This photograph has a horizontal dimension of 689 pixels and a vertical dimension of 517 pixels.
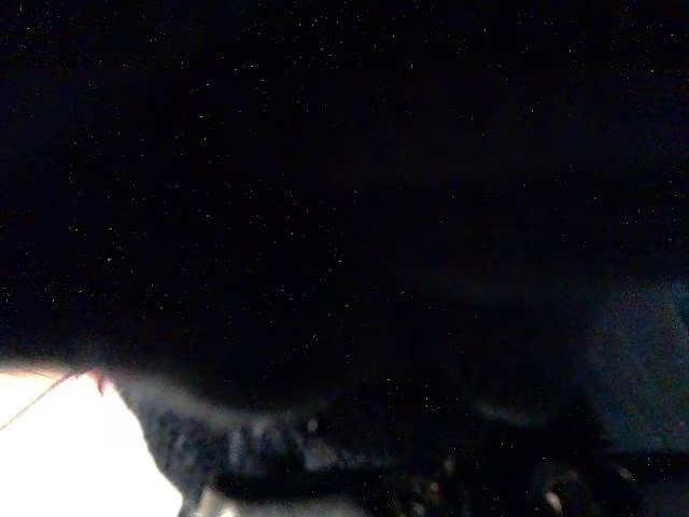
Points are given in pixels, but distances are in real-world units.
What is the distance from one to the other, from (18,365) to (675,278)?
0.359 feet

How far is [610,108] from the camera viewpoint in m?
0.077

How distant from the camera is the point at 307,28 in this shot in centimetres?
7.5

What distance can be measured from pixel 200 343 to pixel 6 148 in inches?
1.85

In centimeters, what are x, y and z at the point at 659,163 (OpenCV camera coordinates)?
(5.4, -1.6, 7.4)

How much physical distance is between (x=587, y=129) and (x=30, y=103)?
0.316ft

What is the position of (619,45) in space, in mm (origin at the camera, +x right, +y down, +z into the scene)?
(48, -36, 76)

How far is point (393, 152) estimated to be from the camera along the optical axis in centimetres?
7.7

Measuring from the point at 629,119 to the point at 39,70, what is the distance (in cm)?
10.1

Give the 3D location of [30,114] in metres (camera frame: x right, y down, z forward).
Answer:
(-0.053, -0.024, 0.073)

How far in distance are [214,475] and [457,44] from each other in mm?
83

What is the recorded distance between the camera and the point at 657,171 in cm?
7.4

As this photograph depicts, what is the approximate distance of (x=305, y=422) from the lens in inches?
2.64

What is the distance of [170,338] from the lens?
0.070m

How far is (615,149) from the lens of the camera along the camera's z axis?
7.6 cm

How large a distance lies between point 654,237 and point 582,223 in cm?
1.2

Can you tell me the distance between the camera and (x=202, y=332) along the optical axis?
2.73 inches

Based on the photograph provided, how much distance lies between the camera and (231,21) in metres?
0.073
